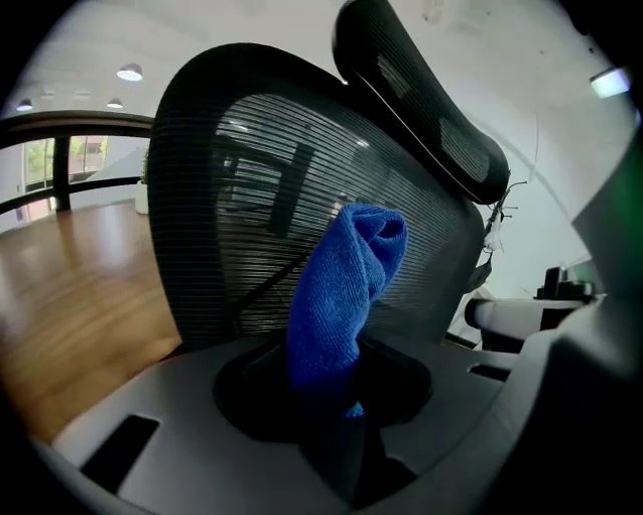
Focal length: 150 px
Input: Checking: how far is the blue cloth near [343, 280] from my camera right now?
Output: 7.8cm.
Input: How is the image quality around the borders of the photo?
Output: The borders are dark and the view is curved by a wide-angle lens.
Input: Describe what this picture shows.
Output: A wide-angle view of a room with a black mesh chair back, a folded blue cloth in front of it, and a wood-coloured surface off to the left.
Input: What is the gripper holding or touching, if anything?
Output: It appears to be holding a blue cloth.
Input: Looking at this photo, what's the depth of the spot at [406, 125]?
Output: 11.4cm.
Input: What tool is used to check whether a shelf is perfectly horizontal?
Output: A spirit level
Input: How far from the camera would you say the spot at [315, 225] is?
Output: 12.2cm.
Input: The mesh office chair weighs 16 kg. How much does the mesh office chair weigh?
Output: 16 kg
